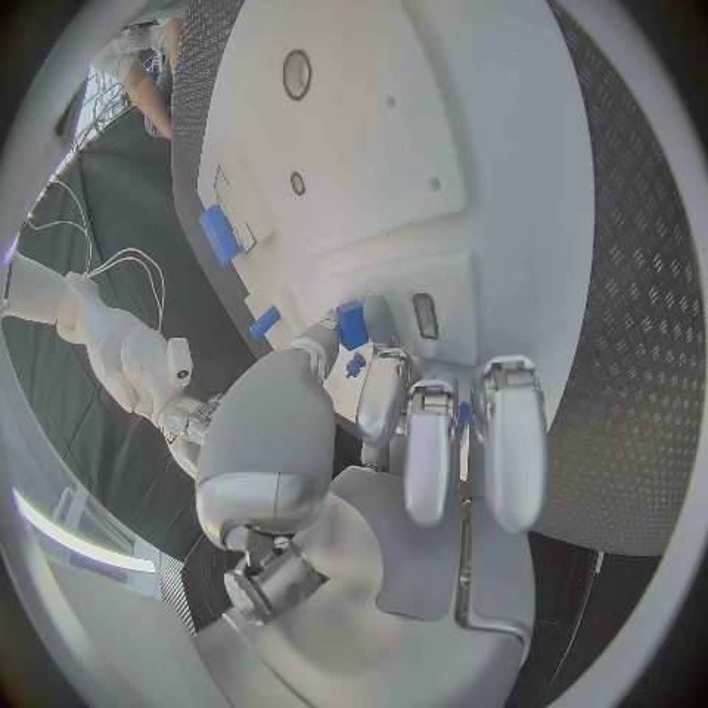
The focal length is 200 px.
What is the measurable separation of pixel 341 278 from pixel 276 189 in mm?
72

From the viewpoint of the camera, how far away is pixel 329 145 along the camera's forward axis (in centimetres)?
7.5

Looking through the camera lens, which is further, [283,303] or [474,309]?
[283,303]

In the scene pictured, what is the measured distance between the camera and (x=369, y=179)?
0.076 m

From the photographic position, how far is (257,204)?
135 millimetres

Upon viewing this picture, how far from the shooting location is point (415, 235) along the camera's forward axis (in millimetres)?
86

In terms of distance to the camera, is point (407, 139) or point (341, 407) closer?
point (407, 139)

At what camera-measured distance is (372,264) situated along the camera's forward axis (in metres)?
0.113

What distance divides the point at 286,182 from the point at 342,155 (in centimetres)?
5.2

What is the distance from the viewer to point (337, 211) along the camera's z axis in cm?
9.8

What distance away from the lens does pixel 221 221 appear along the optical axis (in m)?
0.185

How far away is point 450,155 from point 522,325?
0.067 metres

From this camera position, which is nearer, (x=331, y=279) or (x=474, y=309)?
(x=474, y=309)

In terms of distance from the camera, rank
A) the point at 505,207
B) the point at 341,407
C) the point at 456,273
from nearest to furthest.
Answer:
the point at 505,207 < the point at 456,273 < the point at 341,407

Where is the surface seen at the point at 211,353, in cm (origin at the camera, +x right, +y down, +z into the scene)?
(-77.2, -1.4, 89.7)

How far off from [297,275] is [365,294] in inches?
3.18

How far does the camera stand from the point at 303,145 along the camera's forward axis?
0.271ft

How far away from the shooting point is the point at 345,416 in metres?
0.345

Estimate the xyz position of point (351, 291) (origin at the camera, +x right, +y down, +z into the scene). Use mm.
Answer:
(-4, -36, 134)

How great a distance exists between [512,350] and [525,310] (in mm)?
21

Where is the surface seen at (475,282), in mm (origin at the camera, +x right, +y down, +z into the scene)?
(54, -27, 79)

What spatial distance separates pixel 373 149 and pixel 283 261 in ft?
0.429

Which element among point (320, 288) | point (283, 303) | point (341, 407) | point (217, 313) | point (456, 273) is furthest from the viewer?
point (217, 313)
